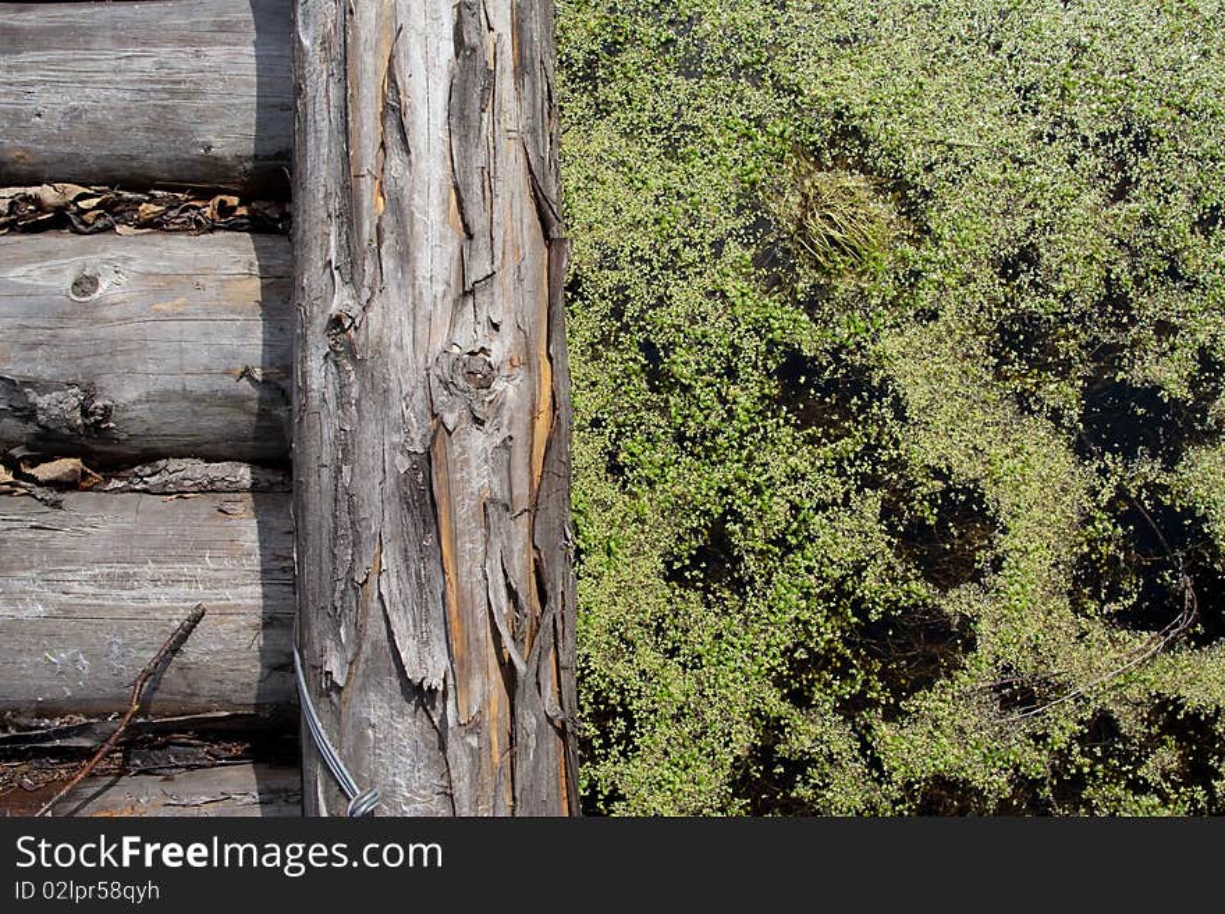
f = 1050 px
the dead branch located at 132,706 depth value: 27 in.
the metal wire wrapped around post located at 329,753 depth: 24 in.
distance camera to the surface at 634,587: 35 in.
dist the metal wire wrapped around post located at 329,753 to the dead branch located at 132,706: 7 in.
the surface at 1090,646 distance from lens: 34 in.
